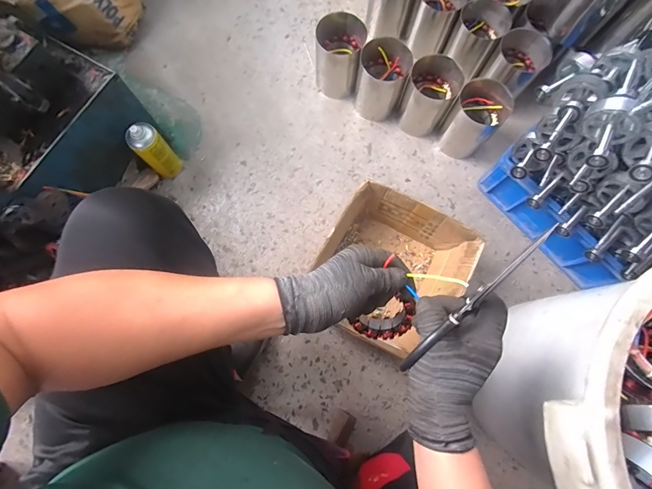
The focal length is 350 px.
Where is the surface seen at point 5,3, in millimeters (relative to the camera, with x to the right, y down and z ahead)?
(-713, -536, 772)

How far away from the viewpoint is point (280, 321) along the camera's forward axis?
13.68 inches

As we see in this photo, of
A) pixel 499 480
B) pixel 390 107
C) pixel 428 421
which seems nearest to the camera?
pixel 428 421

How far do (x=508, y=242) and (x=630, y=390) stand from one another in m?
0.49

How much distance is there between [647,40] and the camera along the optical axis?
2.318 ft

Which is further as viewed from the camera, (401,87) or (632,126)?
(401,87)

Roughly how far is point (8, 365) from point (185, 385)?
16.7cm

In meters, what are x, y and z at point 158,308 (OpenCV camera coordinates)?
(-0.151, 0.058, 0.312)

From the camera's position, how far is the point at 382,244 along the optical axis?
0.84 metres

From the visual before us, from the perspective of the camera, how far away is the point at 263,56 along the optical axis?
96.5cm

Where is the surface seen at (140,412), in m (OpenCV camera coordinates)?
(-0.199, 0.181, 0.373)

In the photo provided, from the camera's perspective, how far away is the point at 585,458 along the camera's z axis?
0.34 meters

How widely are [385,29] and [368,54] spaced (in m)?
0.20

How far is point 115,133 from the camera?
2.337 ft

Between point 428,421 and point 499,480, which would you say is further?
point 499,480

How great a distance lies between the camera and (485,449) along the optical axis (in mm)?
756

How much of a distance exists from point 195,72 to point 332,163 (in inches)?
17.59

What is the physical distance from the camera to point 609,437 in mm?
332

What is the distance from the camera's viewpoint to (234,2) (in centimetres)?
101.4

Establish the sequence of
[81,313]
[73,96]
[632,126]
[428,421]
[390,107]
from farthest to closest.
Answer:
[390,107] > [73,96] > [632,126] > [428,421] > [81,313]

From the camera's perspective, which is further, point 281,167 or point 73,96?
point 281,167

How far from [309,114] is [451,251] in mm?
512

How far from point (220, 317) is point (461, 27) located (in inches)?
35.75
